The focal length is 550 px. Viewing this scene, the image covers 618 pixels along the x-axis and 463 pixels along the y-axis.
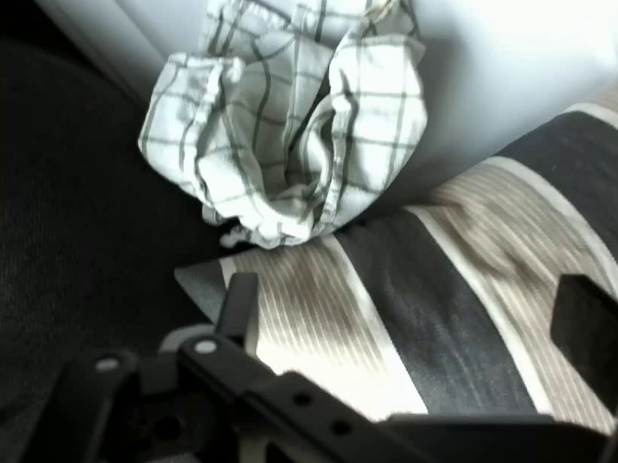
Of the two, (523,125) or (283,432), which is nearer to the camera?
(283,432)

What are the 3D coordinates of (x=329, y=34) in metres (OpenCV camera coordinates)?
(0.018, -0.175, 0.490)

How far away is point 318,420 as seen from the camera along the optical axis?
0.282ft

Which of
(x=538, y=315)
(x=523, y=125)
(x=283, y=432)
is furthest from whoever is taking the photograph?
(x=523, y=125)

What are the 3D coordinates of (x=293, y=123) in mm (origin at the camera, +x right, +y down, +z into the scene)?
(-13, -86, 439)

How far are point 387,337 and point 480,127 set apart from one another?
246 mm

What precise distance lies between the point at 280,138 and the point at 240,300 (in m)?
0.323

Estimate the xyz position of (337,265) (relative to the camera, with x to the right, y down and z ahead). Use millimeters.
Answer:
(21, 25, 406)

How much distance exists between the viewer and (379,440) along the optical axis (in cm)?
8.0

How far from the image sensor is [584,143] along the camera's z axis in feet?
1.346

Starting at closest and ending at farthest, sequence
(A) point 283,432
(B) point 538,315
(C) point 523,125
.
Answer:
(A) point 283,432 < (B) point 538,315 < (C) point 523,125

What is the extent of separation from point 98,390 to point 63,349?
0.303 m

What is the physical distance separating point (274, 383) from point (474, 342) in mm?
299

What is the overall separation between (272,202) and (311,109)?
0.352ft

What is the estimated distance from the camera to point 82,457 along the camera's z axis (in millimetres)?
83

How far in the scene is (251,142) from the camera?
429 mm

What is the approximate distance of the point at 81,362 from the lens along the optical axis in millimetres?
107

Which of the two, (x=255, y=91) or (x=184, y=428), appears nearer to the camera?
(x=184, y=428)

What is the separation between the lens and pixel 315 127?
0.427 metres

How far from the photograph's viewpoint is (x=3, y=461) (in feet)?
1.272

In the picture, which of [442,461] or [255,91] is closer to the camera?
[442,461]

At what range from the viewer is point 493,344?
36.7 centimetres

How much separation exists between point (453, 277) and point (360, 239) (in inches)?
2.99
